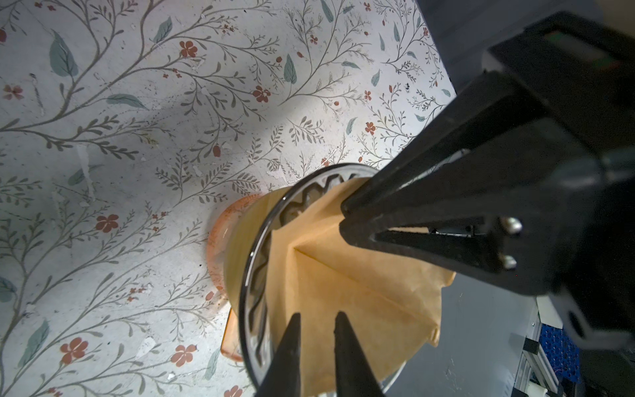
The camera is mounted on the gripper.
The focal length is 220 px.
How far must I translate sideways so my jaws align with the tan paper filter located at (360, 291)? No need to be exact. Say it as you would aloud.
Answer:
one inch to the right
